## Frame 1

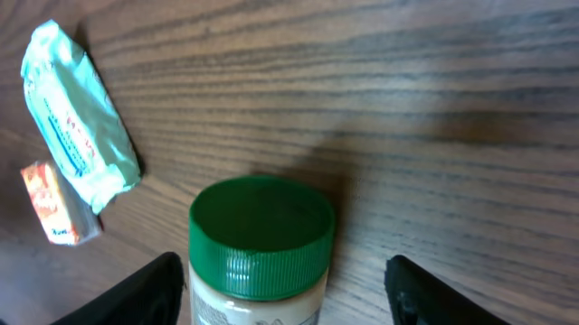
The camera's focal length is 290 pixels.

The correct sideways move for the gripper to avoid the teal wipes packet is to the right.
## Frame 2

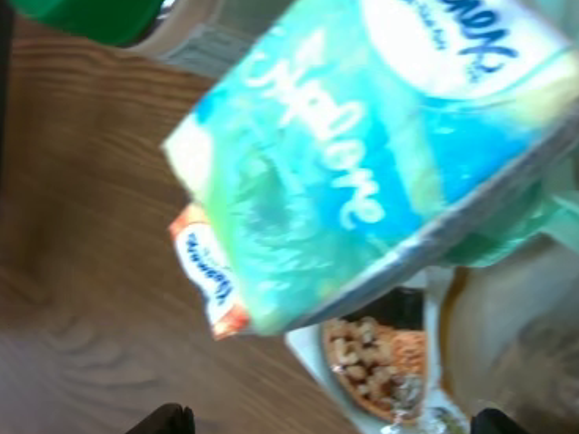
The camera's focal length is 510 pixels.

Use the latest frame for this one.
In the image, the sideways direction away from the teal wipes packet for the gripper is left.
